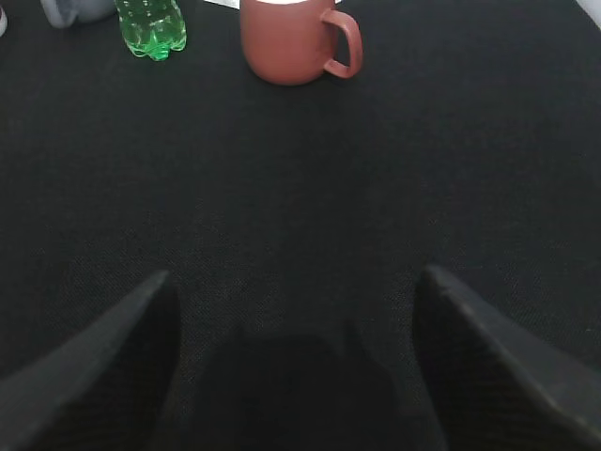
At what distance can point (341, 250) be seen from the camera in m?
0.27

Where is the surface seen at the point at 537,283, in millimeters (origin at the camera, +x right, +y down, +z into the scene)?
(127, 40, 251)

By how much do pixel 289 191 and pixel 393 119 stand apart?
3.69 inches

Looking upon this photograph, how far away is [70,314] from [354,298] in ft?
0.51

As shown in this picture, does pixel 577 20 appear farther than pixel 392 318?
Yes

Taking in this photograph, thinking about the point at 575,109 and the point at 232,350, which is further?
the point at 575,109

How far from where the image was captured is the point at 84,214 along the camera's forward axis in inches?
11.44

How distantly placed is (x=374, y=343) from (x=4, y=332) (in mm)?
197

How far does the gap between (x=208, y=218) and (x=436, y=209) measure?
139mm

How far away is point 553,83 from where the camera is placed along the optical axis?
1.106ft

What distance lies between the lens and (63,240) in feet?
0.92

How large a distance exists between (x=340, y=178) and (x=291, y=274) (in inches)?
2.95

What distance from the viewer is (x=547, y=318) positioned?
0.24 meters

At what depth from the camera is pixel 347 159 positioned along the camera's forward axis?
1.005ft

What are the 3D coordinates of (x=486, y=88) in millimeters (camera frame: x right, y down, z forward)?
(134, -87, 337)

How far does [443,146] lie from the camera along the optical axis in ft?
1.01

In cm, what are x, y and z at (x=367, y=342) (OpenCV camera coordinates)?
(3.3, 6.9, 23.7)

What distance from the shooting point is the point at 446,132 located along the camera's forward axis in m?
0.32

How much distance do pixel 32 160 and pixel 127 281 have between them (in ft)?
0.41

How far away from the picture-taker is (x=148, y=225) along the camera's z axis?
0.28m
